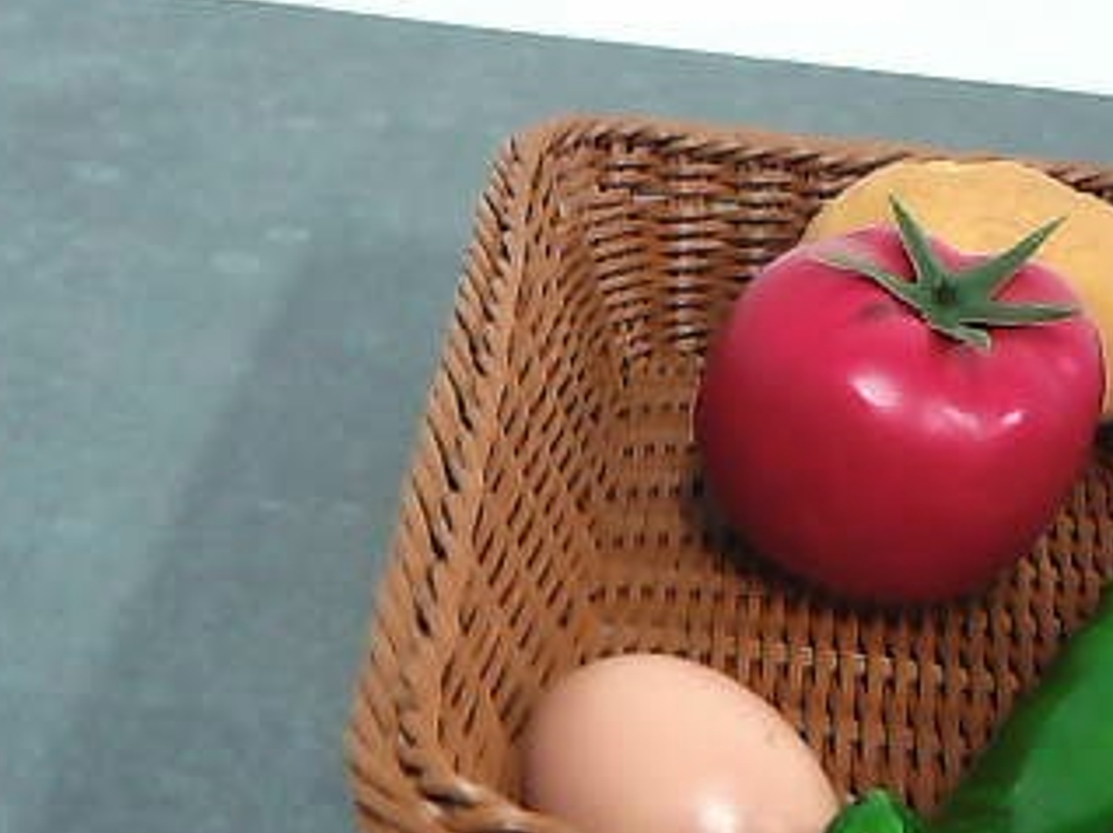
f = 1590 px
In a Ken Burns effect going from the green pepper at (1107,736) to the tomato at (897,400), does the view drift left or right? Left
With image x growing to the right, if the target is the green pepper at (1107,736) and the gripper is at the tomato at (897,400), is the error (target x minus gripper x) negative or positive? Positive
